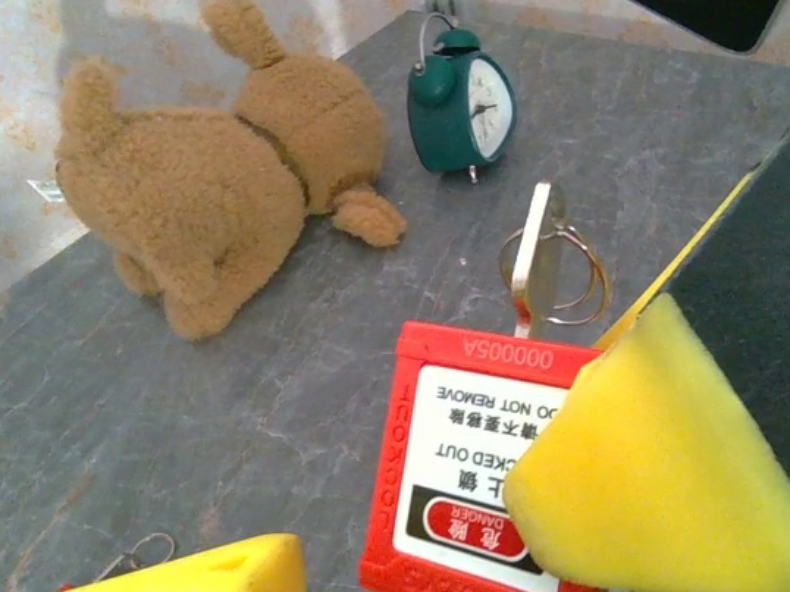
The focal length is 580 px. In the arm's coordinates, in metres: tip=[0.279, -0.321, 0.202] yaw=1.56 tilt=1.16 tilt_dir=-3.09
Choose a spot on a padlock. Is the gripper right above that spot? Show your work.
Padlock: at (460, 494)
Where the gripper would land: (459, 561)
Offset right in the image: about 0.002 m
Offset up in the image: about 0.006 m
Image right, in the arm's axes = (cos(yaw), sin(yaw)) = (cos(1.56), sin(1.56)) = (0.011, 1.000)
Image up, in the arm's axes = (-sin(yaw), cos(yaw)) = (-1.000, 0.011)
Move = offset right * image right + offset up * image up = 0.002 * (0.011, 1.000) + 0.006 * (-1.000, 0.011) = (-0.006, 0.002) m
Target = tip + move = (0.279, -0.321) + (-0.006, 0.002) = (0.273, -0.319) m
Distance to move = sqrt((-0.006)^2 + 0.002^2) = 0.006 m
Lined up (within 0.02 m)? 0.006 < 0.02, so yes
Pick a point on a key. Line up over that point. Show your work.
Key: at (536, 266)
Where the gripper would land: (459, 561)
Offset right in the image: about 0.017 m
Offset up in the image: about 0.037 m
Image right, in the arm's axes = (cos(yaw), sin(yaw)) = (cos(1.56), sin(1.56)) = (0.011, 1.000)
Image up, in the arm's axes = (-sin(yaw), cos(yaw)) = (-1.000, 0.011)
Move = offset right * image right + offset up * image up = 0.017 * (0.011, 1.000) + 0.037 * (-1.000, 0.011) = (-0.037, 0.017) m
Target = tip + move = (0.279, -0.321) + (-0.037, 0.017) = (0.242, -0.304) m
Distance to move = sqrt((-0.037)^2 + 0.017^2) = 0.041 m
Lined up before moving (within 0.02 m)? 0.041 >= 0.02, so no
